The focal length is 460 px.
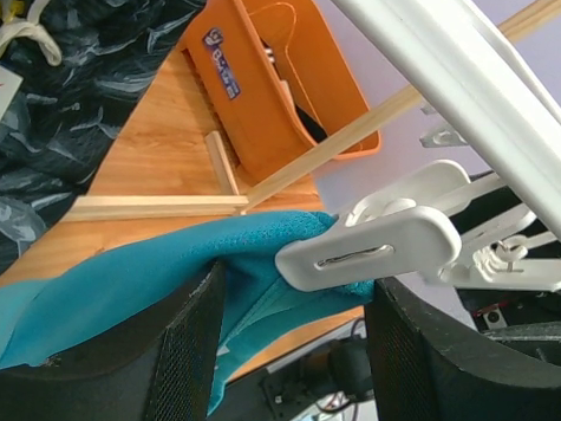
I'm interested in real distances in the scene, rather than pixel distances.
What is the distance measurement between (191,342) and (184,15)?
377 millimetres

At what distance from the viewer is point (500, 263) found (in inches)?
8.83

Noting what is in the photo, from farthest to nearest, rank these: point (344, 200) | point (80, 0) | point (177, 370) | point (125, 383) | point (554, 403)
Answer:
point (344, 200)
point (80, 0)
point (177, 370)
point (125, 383)
point (554, 403)

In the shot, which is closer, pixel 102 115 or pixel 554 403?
pixel 554 403

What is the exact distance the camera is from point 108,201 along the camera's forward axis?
0.555 m

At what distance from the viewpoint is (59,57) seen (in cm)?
41.6

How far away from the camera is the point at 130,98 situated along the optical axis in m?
0.466

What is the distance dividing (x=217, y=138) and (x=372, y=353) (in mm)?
660

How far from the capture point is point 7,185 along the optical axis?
0.461 metres

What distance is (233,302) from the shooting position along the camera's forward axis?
153 mm

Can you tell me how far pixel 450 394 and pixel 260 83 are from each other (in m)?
0.680

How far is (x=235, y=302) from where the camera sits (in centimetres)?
15.3

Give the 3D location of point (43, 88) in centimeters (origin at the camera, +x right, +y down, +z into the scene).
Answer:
(-22.2, -11.4, 43.7)

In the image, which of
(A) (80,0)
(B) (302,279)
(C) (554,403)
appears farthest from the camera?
(A) (80,0)

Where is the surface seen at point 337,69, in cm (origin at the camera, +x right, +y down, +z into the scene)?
(11.3, -28.1, 91.8)

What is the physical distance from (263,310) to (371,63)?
842 millimetres

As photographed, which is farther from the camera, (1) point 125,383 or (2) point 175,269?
(2) point 175,269

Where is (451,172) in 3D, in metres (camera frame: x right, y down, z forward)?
(0.071, -0.016, 0.189)

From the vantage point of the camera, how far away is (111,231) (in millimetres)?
577

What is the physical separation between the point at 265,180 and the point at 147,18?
0.327 meters

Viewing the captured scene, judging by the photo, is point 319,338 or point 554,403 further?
point 319,338

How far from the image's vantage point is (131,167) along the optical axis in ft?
2.101

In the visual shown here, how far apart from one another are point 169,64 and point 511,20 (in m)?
0.536
